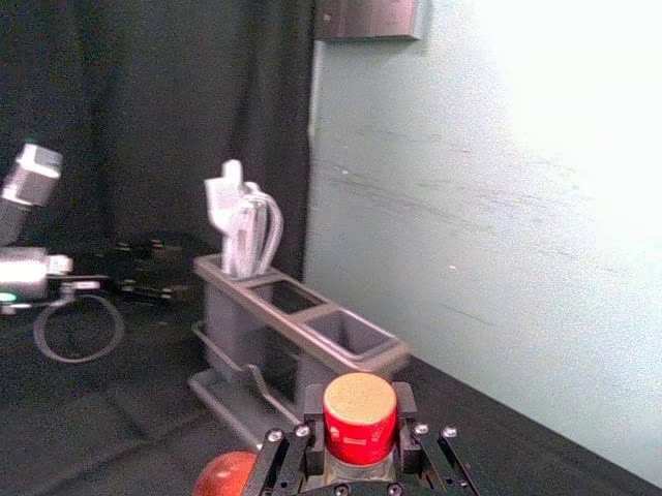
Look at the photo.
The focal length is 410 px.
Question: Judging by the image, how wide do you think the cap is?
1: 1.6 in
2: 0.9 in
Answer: 2

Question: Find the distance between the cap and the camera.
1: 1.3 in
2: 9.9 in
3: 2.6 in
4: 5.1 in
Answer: 4

